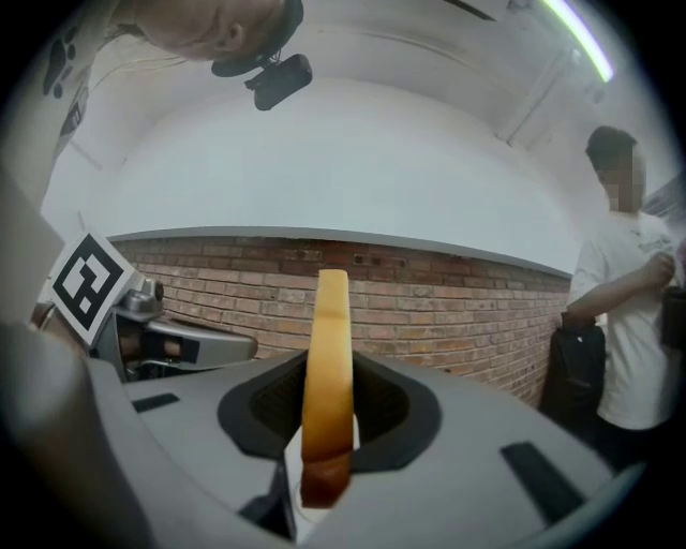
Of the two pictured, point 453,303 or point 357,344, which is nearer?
point 357,344

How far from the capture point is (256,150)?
2.044 feet

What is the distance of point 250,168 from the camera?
59.3 cm

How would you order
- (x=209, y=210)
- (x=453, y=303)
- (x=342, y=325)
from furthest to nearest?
(x=453, y=303), (x=209, y=210), (x=342, y=325)

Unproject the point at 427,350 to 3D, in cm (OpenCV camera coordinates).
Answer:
(36.6, 31.5, 58.3)

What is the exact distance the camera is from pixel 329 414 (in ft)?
0.234

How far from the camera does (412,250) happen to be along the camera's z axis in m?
0.685

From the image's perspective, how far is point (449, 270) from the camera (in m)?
0.672

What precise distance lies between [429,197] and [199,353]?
31.73 inches

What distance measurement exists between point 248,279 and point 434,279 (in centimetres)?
80.5

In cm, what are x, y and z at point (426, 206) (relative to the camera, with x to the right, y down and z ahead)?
(35.9, -27.5, 58.7)

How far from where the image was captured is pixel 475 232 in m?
0.574

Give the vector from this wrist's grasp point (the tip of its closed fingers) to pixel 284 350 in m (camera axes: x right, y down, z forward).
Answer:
(-0.197, 0.237, 0.459)

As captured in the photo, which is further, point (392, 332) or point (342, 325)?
point (392, 332)

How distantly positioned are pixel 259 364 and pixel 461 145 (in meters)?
1.428

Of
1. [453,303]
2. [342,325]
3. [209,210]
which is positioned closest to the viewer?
[342,325]

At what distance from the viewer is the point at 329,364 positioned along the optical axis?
0.267 ft

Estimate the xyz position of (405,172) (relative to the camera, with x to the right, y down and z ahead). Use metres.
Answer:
(0.304, -0.459, 0.630)

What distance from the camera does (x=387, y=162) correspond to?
0.638m

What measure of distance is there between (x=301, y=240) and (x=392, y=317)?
0.492m

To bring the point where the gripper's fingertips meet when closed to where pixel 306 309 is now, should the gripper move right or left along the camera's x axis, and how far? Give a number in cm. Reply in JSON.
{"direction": "left", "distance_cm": 11.7}

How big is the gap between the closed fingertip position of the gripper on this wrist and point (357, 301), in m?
0.525

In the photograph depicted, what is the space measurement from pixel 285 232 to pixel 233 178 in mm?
377

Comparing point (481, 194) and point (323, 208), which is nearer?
point (323, 208)

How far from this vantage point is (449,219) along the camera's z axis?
0.580 m

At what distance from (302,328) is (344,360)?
0.546m

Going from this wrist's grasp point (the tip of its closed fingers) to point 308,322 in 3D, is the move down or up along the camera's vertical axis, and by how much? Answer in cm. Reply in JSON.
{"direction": "down", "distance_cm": 13.1}
